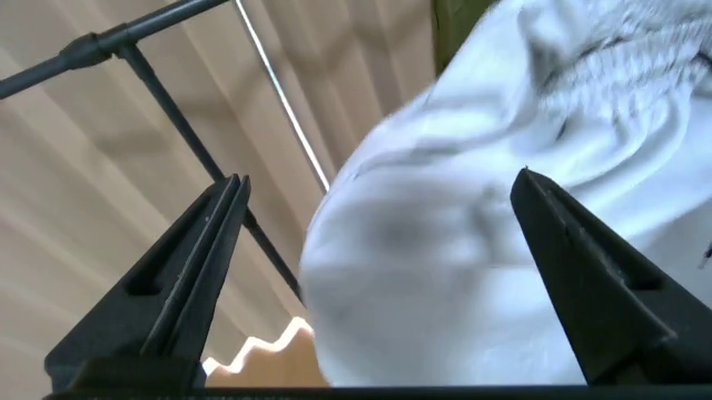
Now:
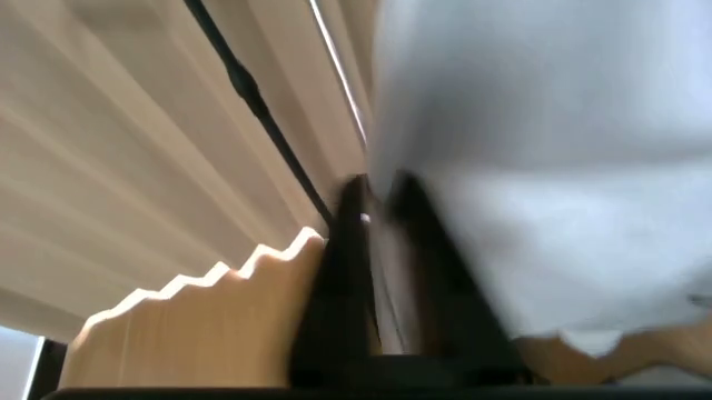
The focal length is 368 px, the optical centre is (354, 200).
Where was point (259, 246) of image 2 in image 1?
[250, 338]
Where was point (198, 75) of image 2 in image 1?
[197, 186]
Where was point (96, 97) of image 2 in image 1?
[104, 208]
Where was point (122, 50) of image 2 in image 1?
[133, 170]
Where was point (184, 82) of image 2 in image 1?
[184, 193]
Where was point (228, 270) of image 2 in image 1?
[219, 366]
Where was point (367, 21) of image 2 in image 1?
[345, 136]
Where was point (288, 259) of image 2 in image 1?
[279, 350]
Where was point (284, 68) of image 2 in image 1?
[273, 176]
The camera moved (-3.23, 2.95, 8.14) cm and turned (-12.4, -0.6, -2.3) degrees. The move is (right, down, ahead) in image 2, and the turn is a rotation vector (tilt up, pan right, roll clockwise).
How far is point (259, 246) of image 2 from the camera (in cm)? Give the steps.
Match in image 1: (250, 338)
Lens distortion: small
Corrected for the turn = (250, 338) rotated by (12.4, 0.6, 2.3) degrees = (256, 249)
Disparity in x = 256 - 259 = -3 px, too small to triangulate
Depth by eye: about 137.7 cm
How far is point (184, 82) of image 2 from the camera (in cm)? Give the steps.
Match in image 1: (184, 193)
Lens distortion: small
Corrected for the turn = (184, 193) rotated by (12.4, 0.6, 2.3) degrees = (186, 105)
Disparity in y = 105 - 82 = 23 px
Pixels from centre = 105 - 200 = -95 px
Depth = (focal length * move down - pixels from centre * move ahead) / disparity = (368 * 2.95 - (-95) * 8.14) / 23 = (1085.6 - (-773.3)) / 23 = 1858.9 / 23 = 80.8 cm
